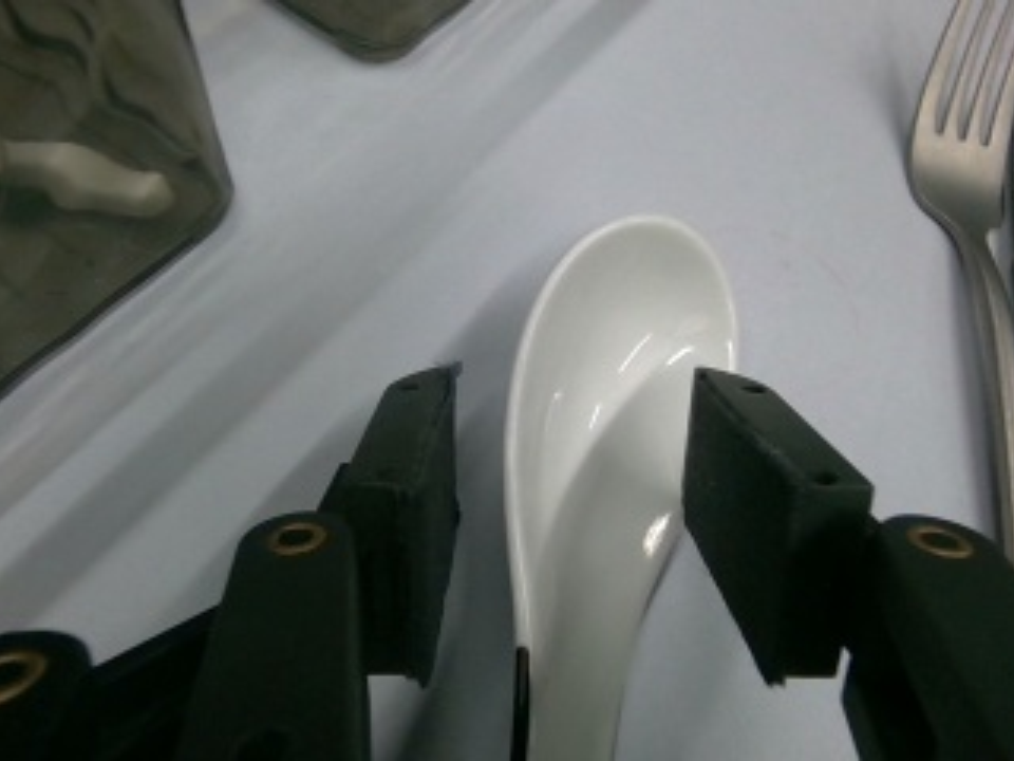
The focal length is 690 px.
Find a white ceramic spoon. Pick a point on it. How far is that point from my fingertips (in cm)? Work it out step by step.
Where the fingertips would meet: pixel (572, 426), depth ≈ 11.4 cm
White ceramic spoon: pixel (619, 318), depth ≈ 11.1 cm
Ahead = object depth − fingertip depth = 11.1 − 11.4 = -0.3 cm
Right of the fingertips ≈ 0.7 cm
Down from the fingertips ≈ -1.7 cm
Distance = √(ahead² + right² + down²) = √((-0.3)² + 0.7² + (-1.7)²) = 1.9 cm
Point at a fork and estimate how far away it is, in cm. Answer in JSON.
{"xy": [977, 191], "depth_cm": 15.5}
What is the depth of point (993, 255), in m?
0.15
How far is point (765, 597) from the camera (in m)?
0.07
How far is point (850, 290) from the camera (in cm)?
14.2
